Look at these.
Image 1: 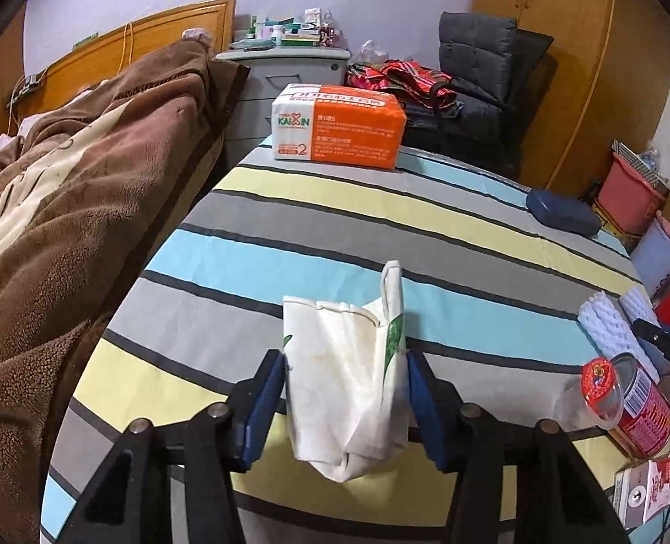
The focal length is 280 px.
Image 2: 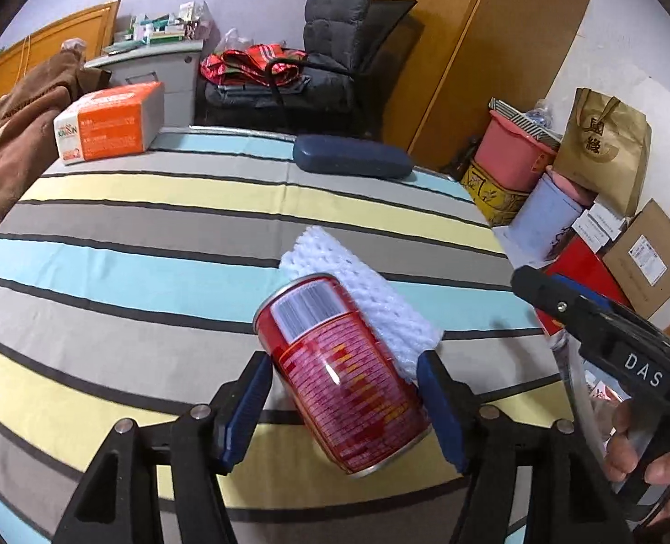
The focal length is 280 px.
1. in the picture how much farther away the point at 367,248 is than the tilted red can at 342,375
0.129 m
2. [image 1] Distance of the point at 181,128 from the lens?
0.478 m
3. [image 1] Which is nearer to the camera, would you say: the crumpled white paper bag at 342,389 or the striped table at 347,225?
the crumpled white paper bag
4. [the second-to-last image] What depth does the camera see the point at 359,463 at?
0.082 m
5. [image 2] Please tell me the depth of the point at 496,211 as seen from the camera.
0.816 m
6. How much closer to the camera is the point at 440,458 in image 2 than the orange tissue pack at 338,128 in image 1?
0.116 m
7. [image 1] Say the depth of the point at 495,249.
0.214 m
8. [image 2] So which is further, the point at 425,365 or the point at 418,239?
the point at 418,239
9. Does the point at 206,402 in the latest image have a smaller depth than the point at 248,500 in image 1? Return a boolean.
false
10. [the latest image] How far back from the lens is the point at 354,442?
0.086 m
